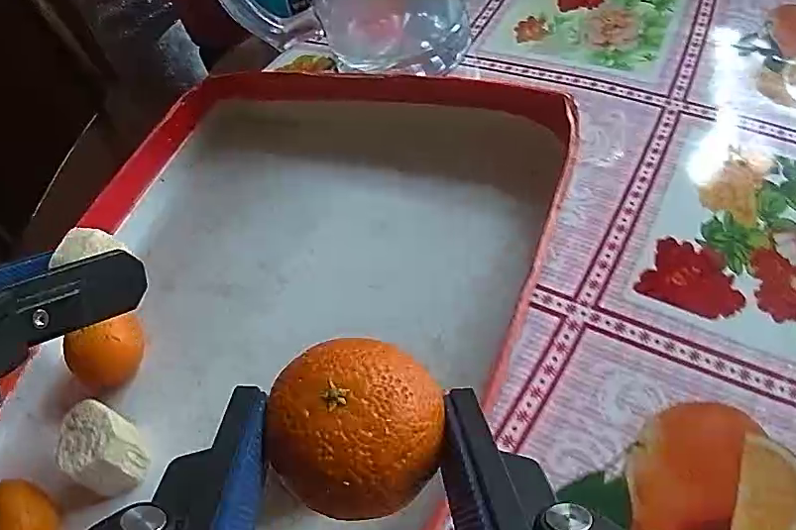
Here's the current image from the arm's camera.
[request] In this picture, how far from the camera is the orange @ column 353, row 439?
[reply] Roughly 104 mm.
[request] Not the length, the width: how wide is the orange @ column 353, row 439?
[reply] Roughly 33 mm.
